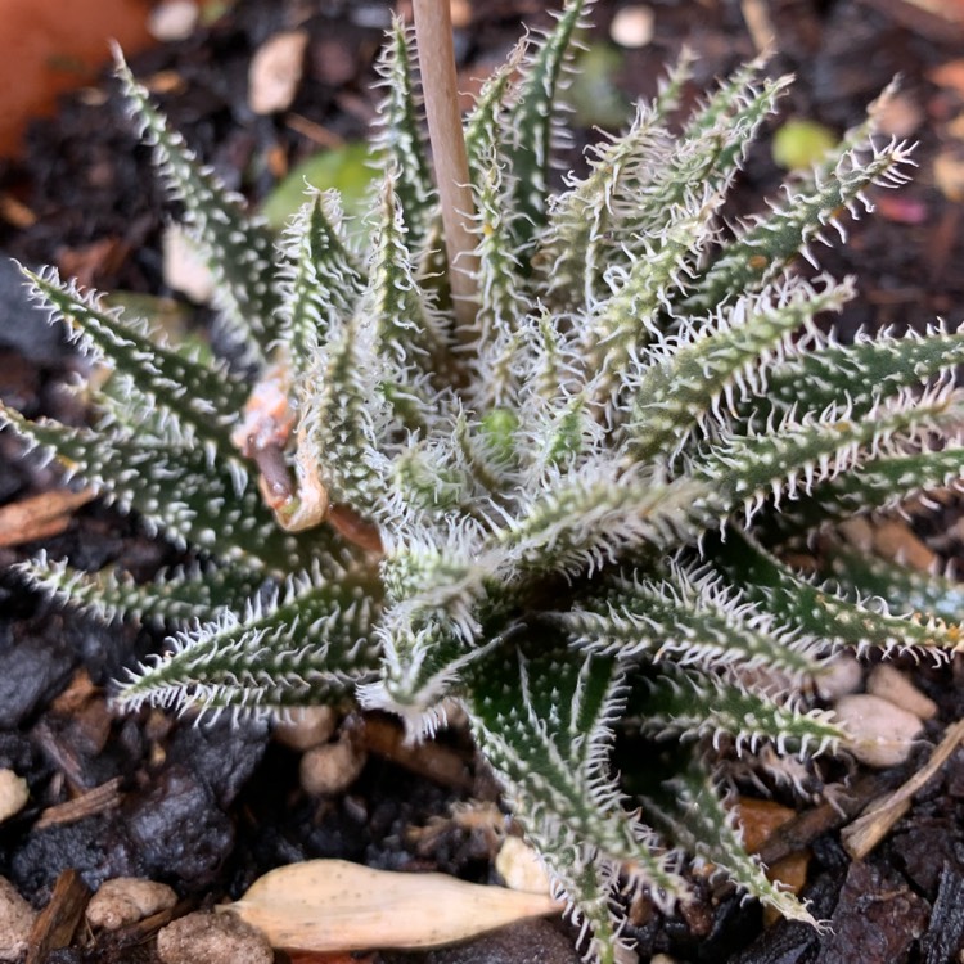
(1) Estimate the camera's range to the dry fallen leaf seen at 375,906.
Solution: 0.150 m
(2) I need the length of the dry fallen leaf seen at 375,906.
Solution: 0.032 m
(3) I'd like to know the width of the dry fallen leaf seen at 375,906.
Solution: 0.007 m
(4) Q: distance between the wood chip seen at 82,806 and the dry fallen leaf seen at 375,906?
Solution: 0.032 m
